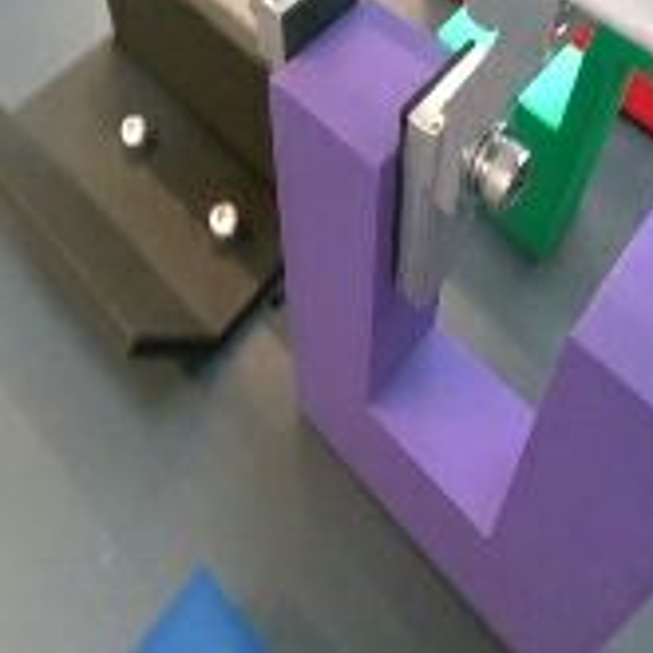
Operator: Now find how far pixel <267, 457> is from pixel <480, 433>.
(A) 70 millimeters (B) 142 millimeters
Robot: A
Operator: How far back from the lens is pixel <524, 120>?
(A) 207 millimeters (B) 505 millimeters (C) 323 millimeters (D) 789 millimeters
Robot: A
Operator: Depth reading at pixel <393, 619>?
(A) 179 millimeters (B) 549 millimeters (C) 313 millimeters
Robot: A
